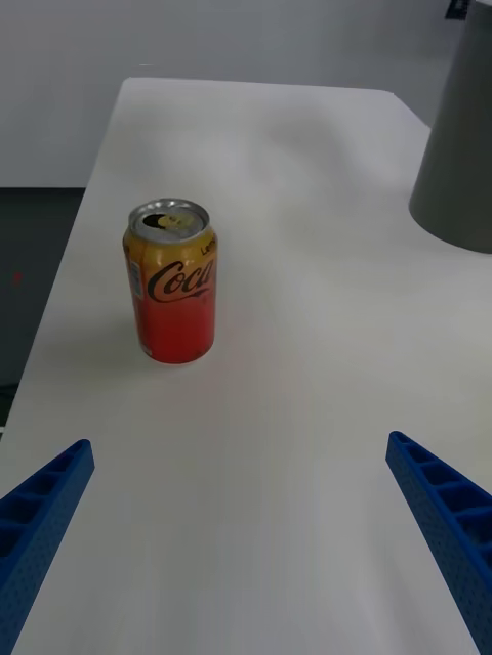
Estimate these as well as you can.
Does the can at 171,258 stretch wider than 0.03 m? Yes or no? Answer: yes
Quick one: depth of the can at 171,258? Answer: 26.0 cm
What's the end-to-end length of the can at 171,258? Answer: 12.9 cm
